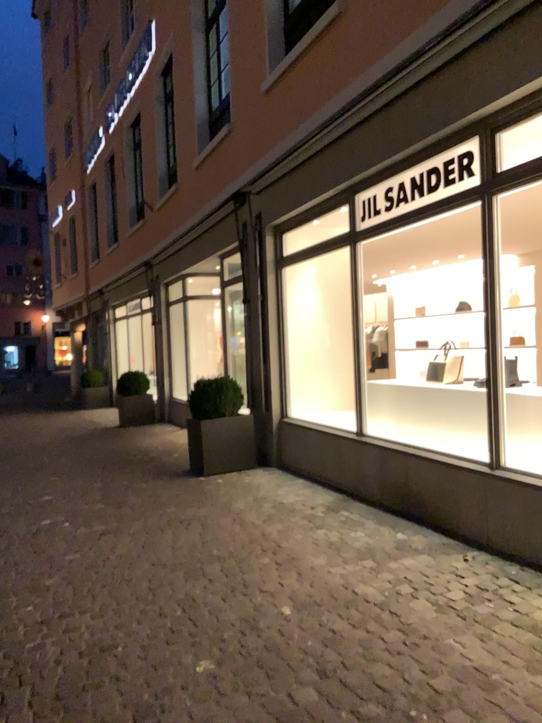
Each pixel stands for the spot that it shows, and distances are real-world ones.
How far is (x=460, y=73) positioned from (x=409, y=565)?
2858 mm

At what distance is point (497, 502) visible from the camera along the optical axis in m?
3.55

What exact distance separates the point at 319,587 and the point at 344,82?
3745 millimetres

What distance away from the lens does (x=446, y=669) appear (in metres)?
2.32

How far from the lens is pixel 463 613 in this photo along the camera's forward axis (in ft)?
9.06

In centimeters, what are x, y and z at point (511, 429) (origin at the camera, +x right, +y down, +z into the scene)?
(146, 46, 362)

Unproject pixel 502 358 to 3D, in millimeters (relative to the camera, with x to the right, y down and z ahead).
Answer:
(1404, 31, 3623)

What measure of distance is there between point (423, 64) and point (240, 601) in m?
3.29

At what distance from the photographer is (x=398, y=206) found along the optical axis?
14.8 ft

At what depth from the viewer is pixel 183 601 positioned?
3.11 m

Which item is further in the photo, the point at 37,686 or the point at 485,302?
the point at 485,302

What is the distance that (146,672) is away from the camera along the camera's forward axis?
246cm

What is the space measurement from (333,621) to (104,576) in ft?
4.95

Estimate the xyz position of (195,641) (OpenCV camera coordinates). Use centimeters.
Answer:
(-33, 128, 268)

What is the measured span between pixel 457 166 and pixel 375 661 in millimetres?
2902

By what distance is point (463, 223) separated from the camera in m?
4.26

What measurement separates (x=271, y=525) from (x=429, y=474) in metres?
1.18

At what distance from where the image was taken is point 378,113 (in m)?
4.38

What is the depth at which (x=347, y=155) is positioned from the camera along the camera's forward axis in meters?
4.85
